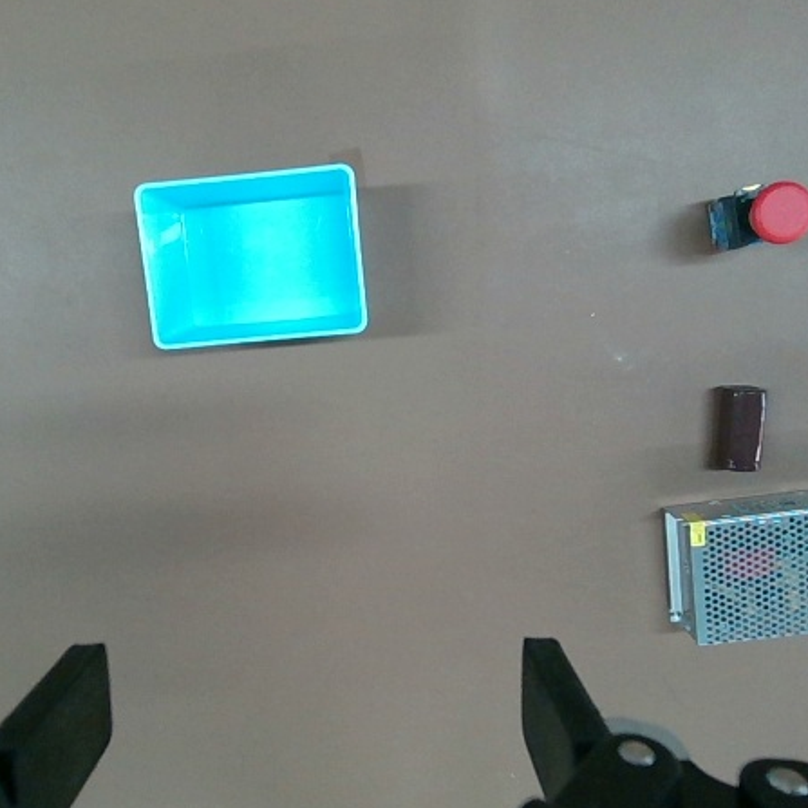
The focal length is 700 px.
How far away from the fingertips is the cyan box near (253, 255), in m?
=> 0.405 meters.
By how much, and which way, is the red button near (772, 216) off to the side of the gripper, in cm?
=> Right by 26.8 centimeters.
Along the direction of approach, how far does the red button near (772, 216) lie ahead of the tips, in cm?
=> 28.9 centimeters.
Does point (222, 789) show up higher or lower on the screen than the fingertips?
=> Lower.
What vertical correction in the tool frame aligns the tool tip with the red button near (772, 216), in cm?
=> Up by 14.9 centimeters.
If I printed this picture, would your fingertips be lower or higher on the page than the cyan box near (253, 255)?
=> Lower.
